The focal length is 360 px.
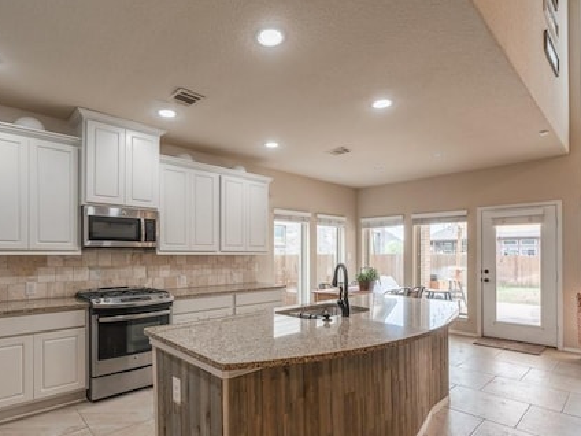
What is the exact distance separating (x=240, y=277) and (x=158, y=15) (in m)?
3.58

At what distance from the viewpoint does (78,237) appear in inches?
131

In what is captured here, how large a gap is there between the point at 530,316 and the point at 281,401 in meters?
4.99

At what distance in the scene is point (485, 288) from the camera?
5602 millimetres

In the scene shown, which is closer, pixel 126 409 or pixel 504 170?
pixel 126 409

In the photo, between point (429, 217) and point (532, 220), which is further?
point (429, 217)

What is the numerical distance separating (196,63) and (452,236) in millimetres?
5019

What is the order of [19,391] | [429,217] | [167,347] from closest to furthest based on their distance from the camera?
[167,347]
[19,391]
[429,217]

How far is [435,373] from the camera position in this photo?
2.93 meters

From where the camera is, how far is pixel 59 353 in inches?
113

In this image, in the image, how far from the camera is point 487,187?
5.69 meters

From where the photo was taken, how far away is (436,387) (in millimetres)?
2963

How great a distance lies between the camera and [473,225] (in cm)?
579

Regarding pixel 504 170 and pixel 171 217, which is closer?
pixel 171 217

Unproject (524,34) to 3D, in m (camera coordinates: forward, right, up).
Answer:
(3.05, 1.83, 1.42)

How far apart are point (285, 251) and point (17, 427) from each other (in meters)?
4.04

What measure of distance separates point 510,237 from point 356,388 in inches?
180

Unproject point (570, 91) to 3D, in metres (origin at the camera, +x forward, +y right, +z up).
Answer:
(5.13, 3.72, 1.66)

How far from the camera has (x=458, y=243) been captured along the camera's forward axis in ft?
19.7

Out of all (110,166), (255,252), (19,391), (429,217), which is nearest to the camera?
(19,391)

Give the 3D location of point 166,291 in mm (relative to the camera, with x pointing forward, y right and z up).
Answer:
(3832, -1359, -808)

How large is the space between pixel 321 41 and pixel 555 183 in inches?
174

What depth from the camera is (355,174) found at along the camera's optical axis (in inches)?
242
